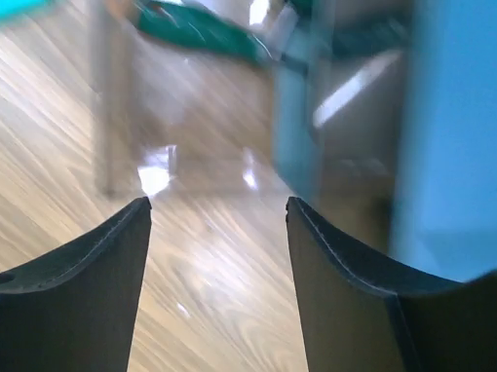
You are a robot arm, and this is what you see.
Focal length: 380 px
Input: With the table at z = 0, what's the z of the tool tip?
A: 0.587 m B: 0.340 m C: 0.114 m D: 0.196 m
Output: C
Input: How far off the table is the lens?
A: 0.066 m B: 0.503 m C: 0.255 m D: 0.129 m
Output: C
